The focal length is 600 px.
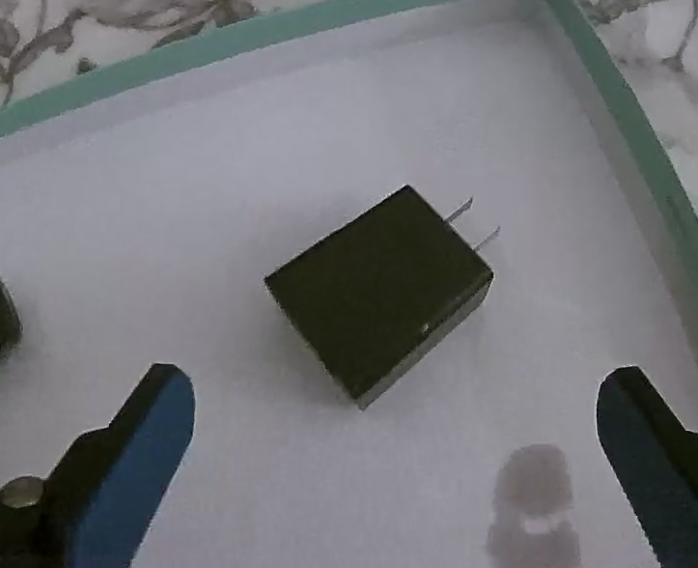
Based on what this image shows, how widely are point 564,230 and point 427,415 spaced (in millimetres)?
75

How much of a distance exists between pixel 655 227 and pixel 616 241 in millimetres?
14

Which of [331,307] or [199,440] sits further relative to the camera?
[199,440]

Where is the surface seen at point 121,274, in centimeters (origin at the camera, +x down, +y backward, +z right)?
(-0.2, -20.0, -8.1)

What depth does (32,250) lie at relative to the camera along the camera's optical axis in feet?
0.682

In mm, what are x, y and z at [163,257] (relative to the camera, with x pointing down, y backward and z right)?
(-8, -200, -65)

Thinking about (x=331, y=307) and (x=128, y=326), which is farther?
(x=128, y=326)

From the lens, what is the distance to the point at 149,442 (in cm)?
9.4

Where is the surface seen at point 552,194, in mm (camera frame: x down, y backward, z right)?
(-29, -190, 69)

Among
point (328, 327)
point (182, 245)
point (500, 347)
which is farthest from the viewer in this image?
point (182, 245)

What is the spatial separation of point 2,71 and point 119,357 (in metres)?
0.167

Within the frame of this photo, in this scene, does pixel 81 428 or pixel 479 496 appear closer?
pixel 479 496

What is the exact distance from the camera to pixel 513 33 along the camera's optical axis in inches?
8.29

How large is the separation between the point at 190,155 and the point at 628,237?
0.158m

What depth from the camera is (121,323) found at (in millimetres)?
194

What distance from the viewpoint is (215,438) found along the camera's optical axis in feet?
0.587

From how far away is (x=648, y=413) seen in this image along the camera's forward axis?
3.49 inches

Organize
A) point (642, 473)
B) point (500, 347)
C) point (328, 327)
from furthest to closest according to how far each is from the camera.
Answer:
point (500, 347)
point (328, 327)
point (642, 473)

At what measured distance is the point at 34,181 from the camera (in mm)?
218

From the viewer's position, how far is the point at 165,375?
0.347ft

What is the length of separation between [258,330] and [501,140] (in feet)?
0.345

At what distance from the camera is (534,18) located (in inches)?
8.20

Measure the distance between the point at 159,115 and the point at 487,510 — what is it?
18.4 cm
